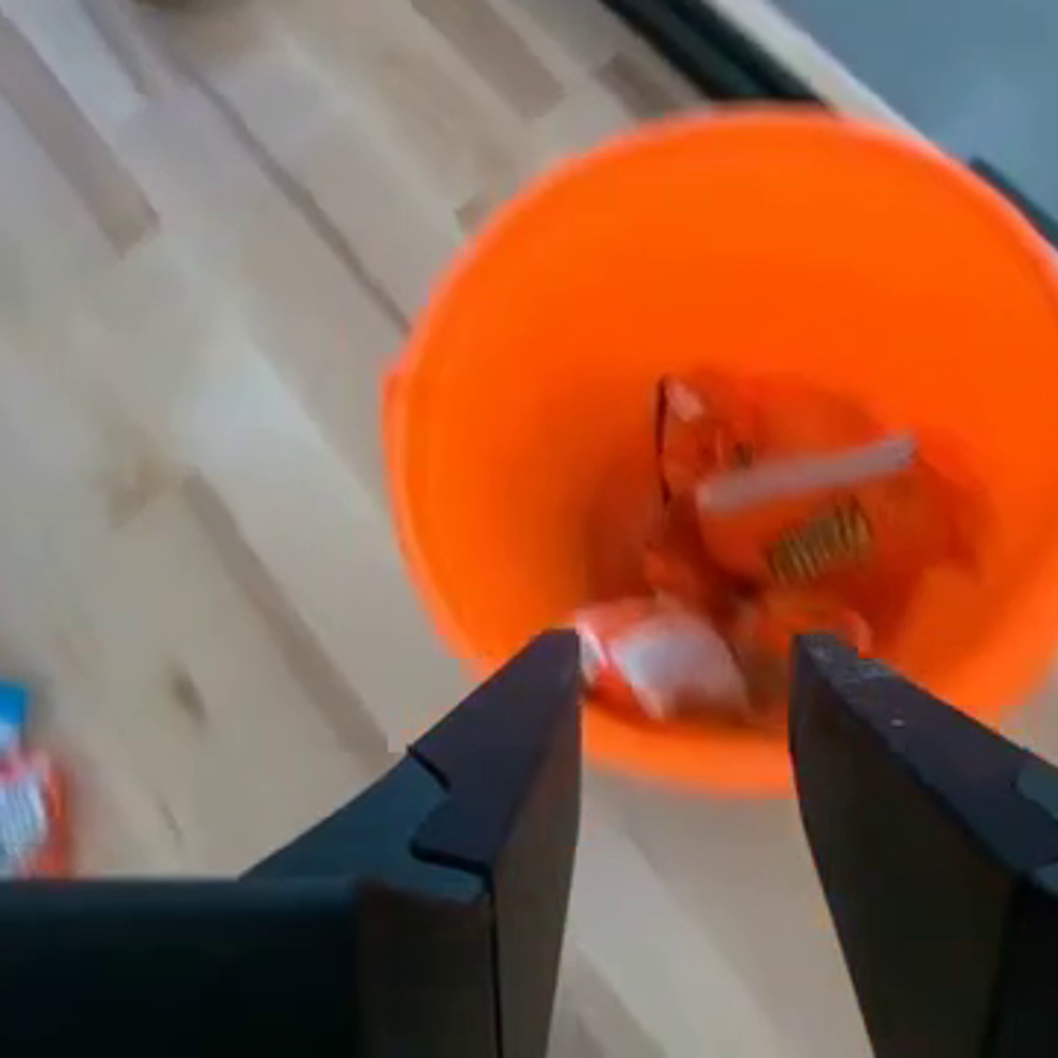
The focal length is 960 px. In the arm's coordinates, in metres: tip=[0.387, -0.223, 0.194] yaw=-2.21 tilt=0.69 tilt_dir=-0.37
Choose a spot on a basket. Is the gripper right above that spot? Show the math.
Basket: pixel (536, 324)
Where the gripper would land: (762, 742)
Offset right in the image: about -0.053 m
Offset up in the image: about 0.103 m
Image right, in the arm's axes = (cos(yaw), sin(yaw)) = (cos(-2.21), sin(-2.21)) = (-0.597, -0.803)
Image up, in the arm's axes = (-sin(yaw), cos(yaw)) = (0.803, -0.597)
Move = offset right * image right + offset up * image up = -0.053 * (-0.597, -0.803) + 0.103 * (0.803, -0.597) = (0.114, -0.019) m
Goal = tip + move = (0.387, -0.223) + (0.114, -0.019) = (0.501, -0.242) m
Distance to move = sqrt(0.114^2 + (-0.019)^2) = 0.116 m
Lined up (within 0.02 m)? 0.116 >= 0.02, so no
